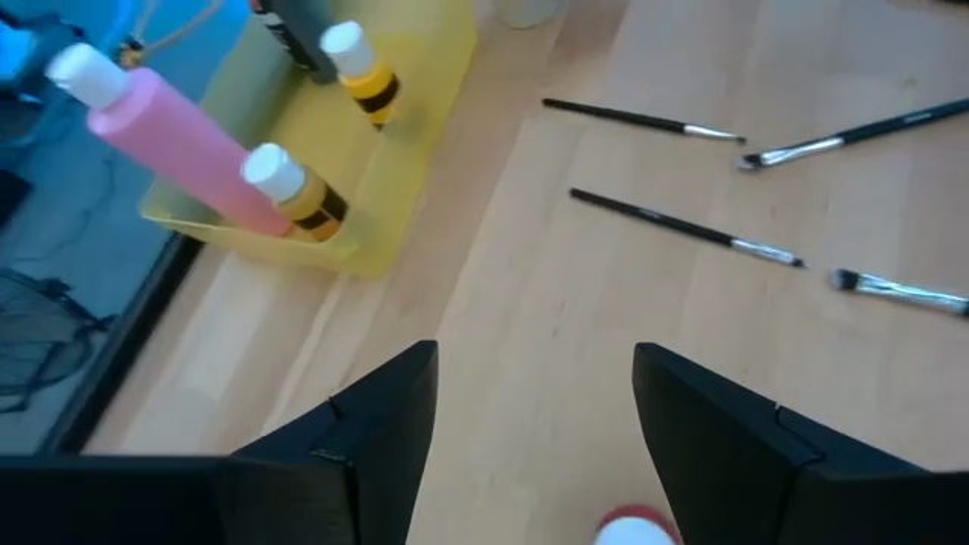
Question: A person faces the camera. To push the pink bottle @ [146, 120] toward the yellow bottle @ [368, 77], which way should they slide it, their left or right?
Answer: left

Question: Suppose a robot must pull the pink bottle @ [146, 120], not push it, so it ends up further off-centre in the image. Which side of the pink bottle @ [146, 120] should the gripper hold, right or left?
Answer: left

Question: If the camera photo were rotated 360 degrees, which side of the white cap @ [82, 73] would the yellow bottle @ [368, 77] appear on: left or right?
Answer: right

